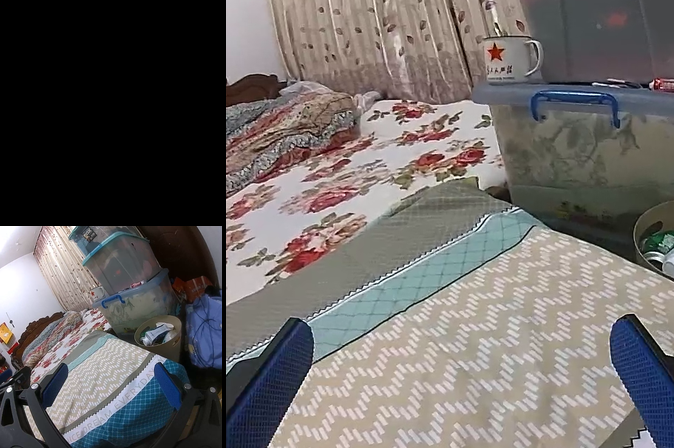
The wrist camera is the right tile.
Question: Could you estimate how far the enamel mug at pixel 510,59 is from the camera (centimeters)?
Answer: 61.9

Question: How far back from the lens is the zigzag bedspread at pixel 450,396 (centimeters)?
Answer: 31.8

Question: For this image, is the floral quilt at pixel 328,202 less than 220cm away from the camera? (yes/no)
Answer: Yes

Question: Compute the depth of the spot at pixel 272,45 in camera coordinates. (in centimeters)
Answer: 217.8

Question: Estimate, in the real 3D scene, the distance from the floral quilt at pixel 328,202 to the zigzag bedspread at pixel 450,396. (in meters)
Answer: 0.806

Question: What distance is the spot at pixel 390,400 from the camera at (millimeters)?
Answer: 327

